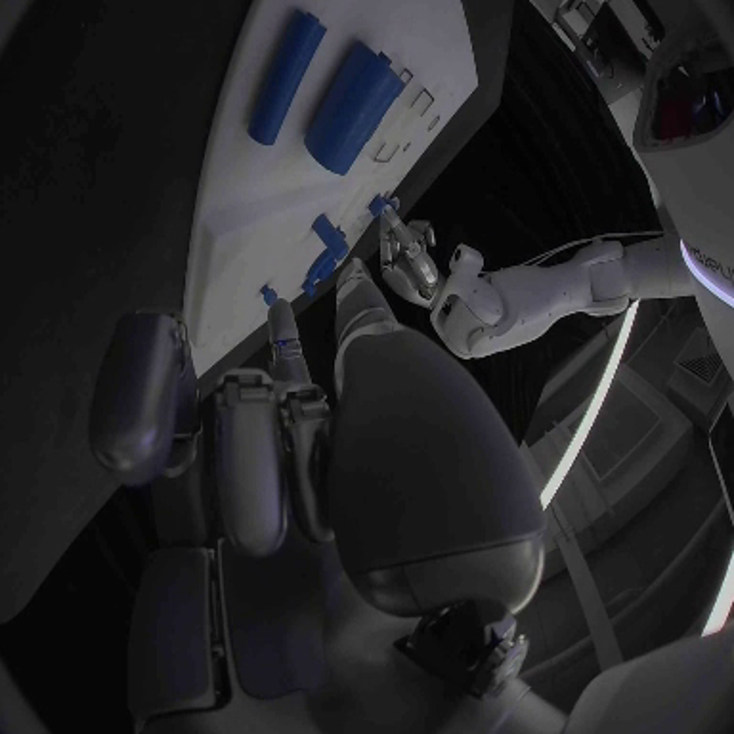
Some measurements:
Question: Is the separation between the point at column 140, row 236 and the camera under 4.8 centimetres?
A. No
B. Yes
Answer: A

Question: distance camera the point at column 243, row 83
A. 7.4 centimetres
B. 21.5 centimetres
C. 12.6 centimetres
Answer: A

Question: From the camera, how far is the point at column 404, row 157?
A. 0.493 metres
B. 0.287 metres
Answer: B

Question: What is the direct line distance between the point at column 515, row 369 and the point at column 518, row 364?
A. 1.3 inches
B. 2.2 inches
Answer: A

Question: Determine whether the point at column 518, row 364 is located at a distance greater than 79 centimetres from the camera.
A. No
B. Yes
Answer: B

